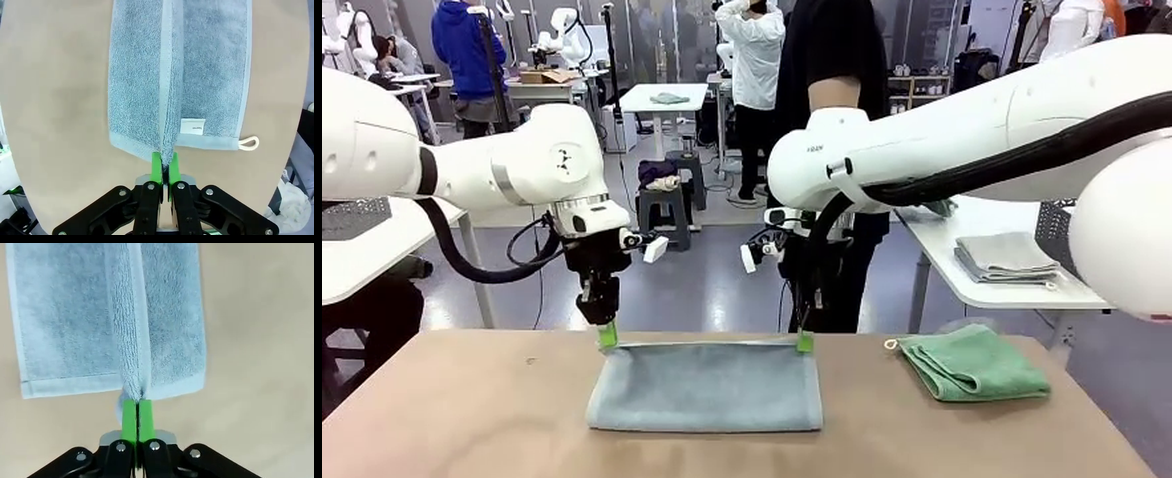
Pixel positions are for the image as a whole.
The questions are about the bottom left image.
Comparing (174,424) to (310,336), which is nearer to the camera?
(174,424)

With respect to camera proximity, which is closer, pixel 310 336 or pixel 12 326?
pixel 12 326

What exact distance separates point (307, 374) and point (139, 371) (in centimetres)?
30.6

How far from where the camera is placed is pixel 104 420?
0.853 feet

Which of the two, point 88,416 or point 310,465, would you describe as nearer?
point 88,416

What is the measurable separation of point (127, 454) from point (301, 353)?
31.7cm

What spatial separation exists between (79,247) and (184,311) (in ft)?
0.398

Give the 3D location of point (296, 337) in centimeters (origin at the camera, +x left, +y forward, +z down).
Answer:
(-19.3, 31.3, -2.9)

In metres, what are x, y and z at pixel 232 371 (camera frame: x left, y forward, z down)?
(-0.089, 0.292, 0.013)

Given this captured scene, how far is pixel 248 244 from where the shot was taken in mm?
256

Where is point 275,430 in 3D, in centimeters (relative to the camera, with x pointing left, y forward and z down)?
(-18.2, 34.9, 10.9)

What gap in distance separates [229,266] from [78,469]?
246 mm

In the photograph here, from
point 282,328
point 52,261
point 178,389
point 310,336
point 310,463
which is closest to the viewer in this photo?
point 52,261

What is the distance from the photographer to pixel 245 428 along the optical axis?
326mm

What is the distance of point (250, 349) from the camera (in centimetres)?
29.2

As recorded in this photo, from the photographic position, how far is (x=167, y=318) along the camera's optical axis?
0.248m

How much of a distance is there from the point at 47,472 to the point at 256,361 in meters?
0.274

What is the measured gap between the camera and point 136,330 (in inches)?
5.91

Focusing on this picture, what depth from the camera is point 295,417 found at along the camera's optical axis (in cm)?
35.8

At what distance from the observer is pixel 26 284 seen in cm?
20.2

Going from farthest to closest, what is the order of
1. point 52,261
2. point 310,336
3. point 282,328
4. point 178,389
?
point 310,336
point 282,328
point 178,389
point 52,261

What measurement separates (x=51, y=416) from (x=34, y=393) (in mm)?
30

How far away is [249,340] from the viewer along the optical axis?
28.8 centimetres
